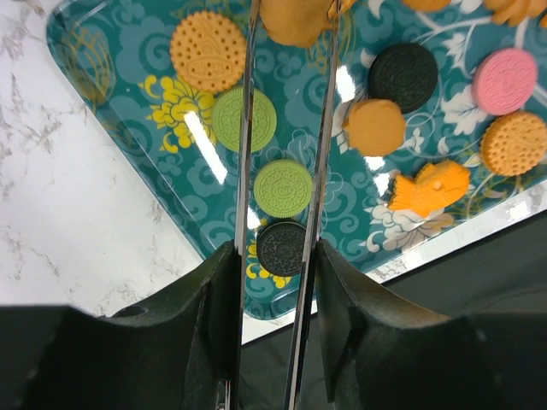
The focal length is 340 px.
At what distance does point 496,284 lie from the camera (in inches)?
11.92

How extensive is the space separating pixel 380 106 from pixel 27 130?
24.3 centimetres

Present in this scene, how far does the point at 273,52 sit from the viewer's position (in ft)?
0.73

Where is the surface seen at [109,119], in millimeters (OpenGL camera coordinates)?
(-113, 58, -223)

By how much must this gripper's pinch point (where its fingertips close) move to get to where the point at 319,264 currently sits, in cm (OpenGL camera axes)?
(1.7, -0.3, 2.5)

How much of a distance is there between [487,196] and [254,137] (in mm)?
191

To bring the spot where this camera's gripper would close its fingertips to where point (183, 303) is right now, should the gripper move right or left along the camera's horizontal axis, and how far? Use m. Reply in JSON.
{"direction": "left", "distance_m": 0.021}

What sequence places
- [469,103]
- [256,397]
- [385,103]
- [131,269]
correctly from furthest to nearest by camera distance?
1. [256,397]
2. [131,269]
3. [469,103]
4. [385,103]

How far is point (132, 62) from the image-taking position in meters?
0.22

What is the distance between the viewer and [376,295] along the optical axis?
86 millimetres

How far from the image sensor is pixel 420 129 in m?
0.25

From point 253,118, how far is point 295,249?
0.10 m

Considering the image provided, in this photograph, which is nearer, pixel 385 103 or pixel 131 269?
pixel 385 103

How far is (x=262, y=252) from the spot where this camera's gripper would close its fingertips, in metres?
0.11

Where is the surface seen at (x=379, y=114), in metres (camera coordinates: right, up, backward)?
(0.066, 0.060, -0.219)

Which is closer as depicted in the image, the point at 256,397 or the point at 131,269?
the point at 131,269

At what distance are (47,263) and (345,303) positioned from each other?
279mm

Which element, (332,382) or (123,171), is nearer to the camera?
(332,382)

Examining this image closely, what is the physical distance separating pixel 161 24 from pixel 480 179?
261 millimetres

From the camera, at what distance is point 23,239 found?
26.1 centimetres

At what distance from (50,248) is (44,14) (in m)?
0.17

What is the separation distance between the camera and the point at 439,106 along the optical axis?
0.24 m

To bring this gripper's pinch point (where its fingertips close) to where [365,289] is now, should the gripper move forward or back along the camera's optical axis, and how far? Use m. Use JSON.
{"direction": "back", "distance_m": 0.059}

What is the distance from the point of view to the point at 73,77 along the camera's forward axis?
8.24 inches

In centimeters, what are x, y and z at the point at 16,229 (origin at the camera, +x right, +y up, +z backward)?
(-20.3, -1.8, -25.7)

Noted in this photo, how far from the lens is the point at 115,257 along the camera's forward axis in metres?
0.27

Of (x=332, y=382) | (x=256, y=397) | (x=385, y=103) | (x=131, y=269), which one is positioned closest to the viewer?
(x=332, y=382)
